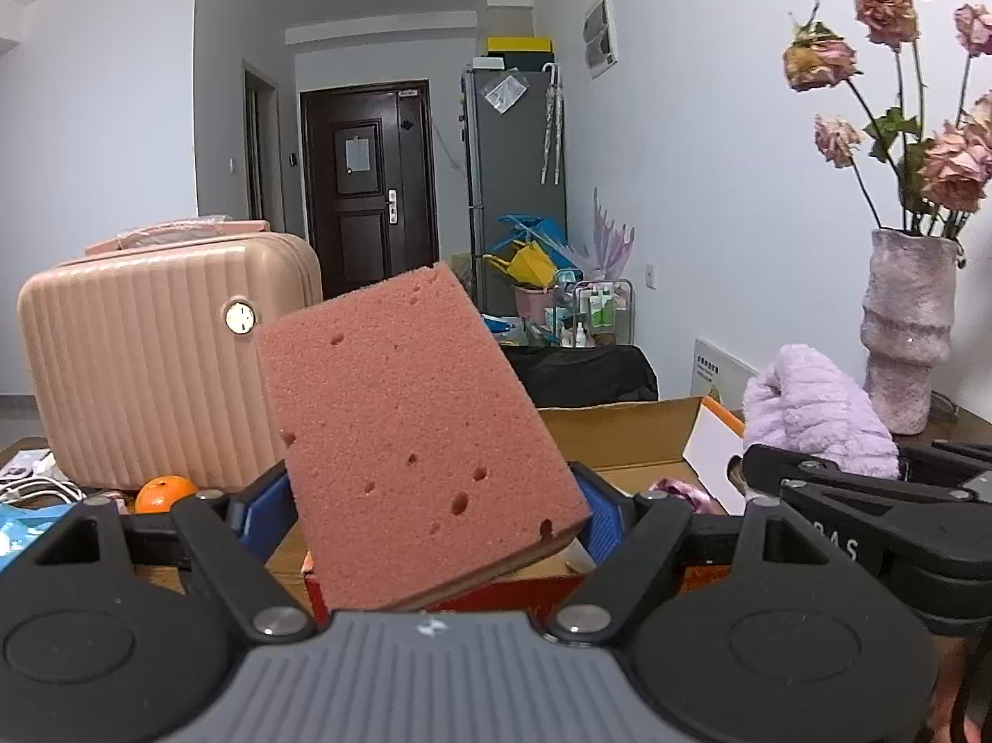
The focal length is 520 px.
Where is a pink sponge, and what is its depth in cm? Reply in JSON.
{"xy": [430, 477], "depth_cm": 12.4}
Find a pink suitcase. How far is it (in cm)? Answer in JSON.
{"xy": [137, 339], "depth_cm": 39.5}
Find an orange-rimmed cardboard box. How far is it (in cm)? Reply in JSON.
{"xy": [688, 440], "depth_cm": 45.9}
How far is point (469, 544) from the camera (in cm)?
11.4
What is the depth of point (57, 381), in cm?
40.1
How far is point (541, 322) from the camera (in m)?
2.560
